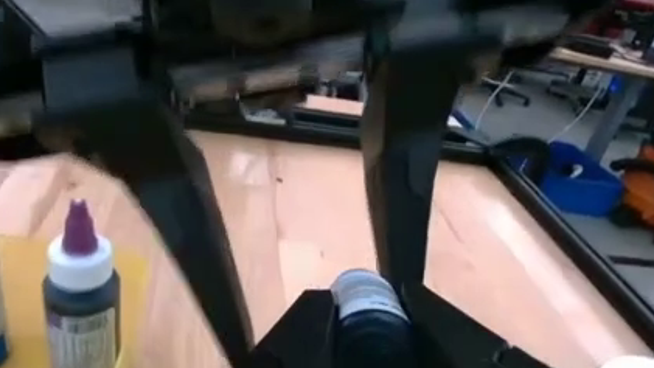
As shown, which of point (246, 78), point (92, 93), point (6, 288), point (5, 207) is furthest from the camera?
point (5, 207)

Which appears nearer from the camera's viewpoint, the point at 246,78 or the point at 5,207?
the point at 246,78

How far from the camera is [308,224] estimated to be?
1.527 ft

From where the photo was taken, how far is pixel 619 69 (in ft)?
8.007

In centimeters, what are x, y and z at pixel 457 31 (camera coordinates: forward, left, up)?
(11.9, -3.0, 3.5)

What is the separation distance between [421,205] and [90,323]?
0.176 metres

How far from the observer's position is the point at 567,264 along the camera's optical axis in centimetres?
49.9

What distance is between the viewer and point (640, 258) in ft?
7.826

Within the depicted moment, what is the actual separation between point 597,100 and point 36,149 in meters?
4.186

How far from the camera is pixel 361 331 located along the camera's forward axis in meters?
0.084

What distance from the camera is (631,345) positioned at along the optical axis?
405 mm

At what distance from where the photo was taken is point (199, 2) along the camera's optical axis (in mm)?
120

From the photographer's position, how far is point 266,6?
0.120 metres

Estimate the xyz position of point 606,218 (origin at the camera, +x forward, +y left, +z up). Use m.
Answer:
(2.703, -1.507, -0.187)

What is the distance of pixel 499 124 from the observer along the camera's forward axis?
329.6cm

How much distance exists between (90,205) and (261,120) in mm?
257

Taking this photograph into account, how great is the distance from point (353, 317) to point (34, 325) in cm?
27.5

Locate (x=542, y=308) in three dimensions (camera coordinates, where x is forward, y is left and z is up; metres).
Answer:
(0.426, -0.185, -0.107)

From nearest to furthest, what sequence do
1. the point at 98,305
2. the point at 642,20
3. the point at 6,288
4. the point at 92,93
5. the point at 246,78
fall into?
the point at 92,93 → the point at 246,78 → the point at 98,305 → the point at 6,288 → the point at 642,20

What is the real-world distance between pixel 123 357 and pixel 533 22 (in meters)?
0.207

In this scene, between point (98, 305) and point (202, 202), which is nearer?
point (202, 202)

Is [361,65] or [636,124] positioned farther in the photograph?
[636,124]
